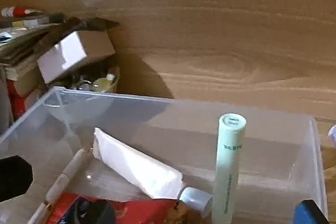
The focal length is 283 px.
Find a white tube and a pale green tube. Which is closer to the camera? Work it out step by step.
White tube: pixel (139, 170), depth ≈ 25.4 cm
Pale green tube: pixel (227, 172), depth ≈ 17.3 cm
Depths: 17.3 < 25.4
Answer: pale green tube
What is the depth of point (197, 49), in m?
0.327
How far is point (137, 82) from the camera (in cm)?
37.1
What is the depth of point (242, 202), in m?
0.247
